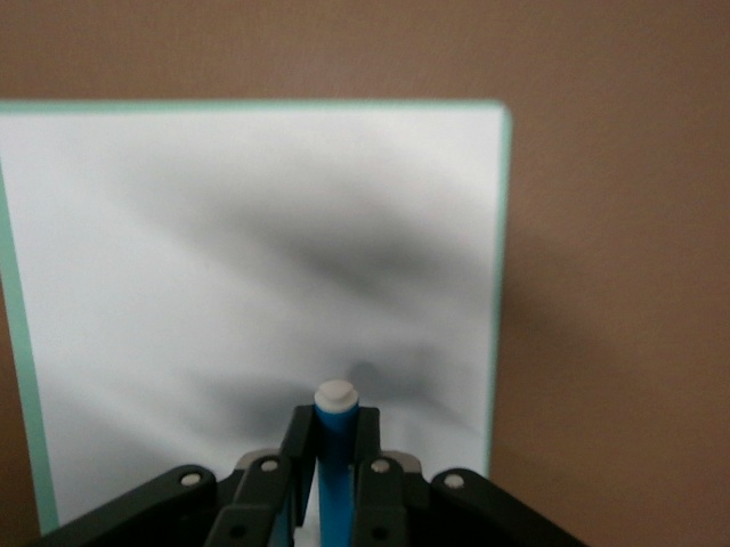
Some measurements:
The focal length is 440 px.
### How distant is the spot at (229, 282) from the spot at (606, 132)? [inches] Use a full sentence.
In the real scene, the spot at (606, 132) and the spot at (229, 282) are separated by 6.8 inches, point to point.

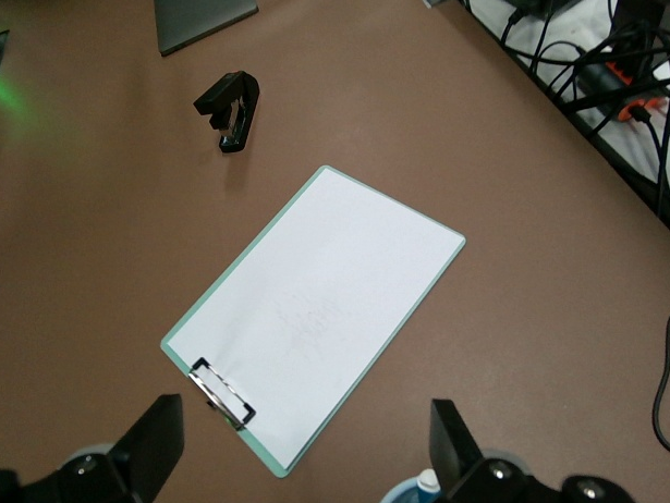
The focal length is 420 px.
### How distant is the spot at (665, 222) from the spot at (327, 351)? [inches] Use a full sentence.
In the real scene, the spot at (327, 351) and the spot at (665, 222) are separated by 14.3 inches, point to point.

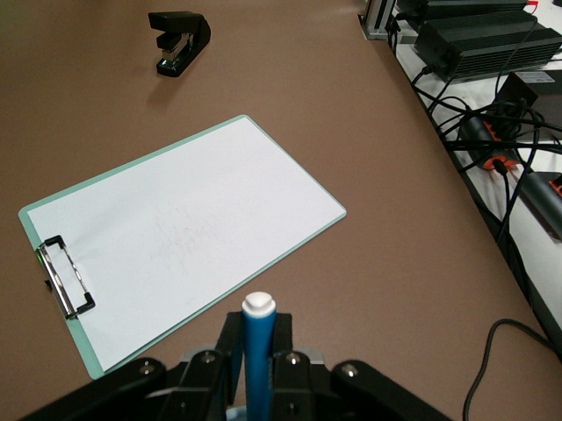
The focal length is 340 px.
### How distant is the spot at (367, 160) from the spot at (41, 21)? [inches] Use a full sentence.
In the real scene, the spot at (41, 21) and the spot at (367, 160) are separated by 24.9 inches, point to point.

